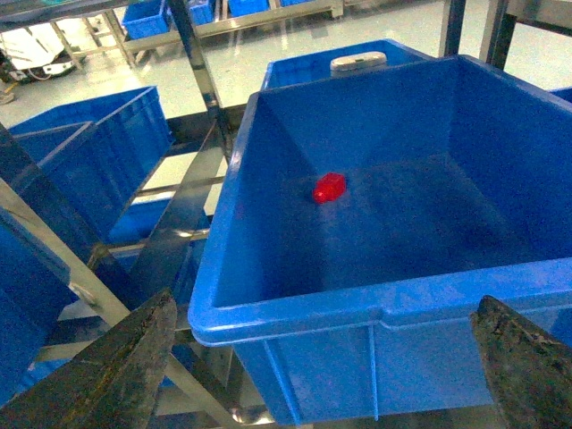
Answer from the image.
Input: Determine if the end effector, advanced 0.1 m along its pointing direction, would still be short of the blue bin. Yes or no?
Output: no
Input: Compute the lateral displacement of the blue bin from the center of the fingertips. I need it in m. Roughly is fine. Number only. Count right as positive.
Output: +0.03
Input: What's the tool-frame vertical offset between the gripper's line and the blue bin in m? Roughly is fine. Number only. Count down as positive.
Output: +0.07
